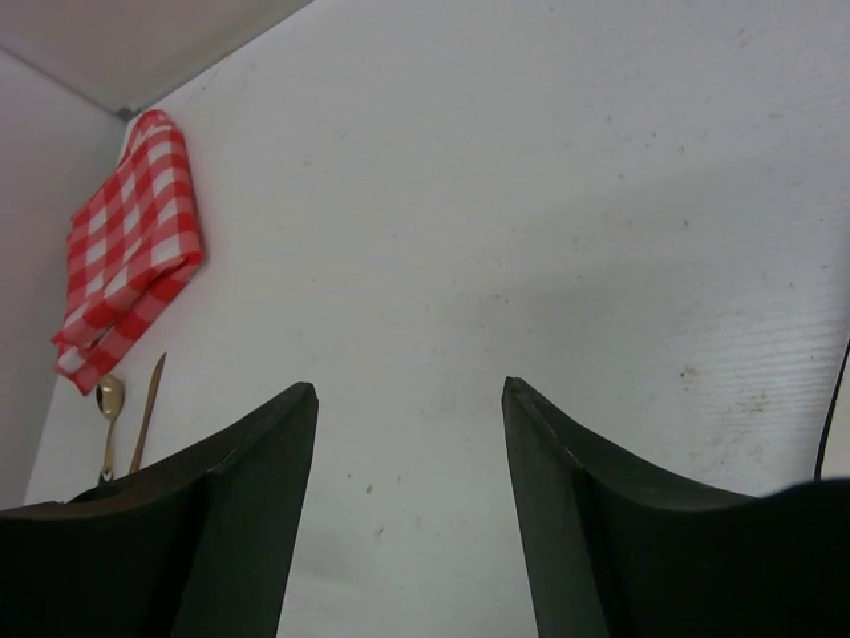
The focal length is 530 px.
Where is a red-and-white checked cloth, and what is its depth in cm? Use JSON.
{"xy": [134, 239], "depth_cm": 57.5}
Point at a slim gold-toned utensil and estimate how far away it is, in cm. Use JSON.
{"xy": [161, 364], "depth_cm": 52.0}
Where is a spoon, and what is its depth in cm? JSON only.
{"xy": [110, 388], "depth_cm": 54.1}
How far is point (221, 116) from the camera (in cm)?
59.9
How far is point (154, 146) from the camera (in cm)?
60.8
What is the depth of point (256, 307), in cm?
45.5
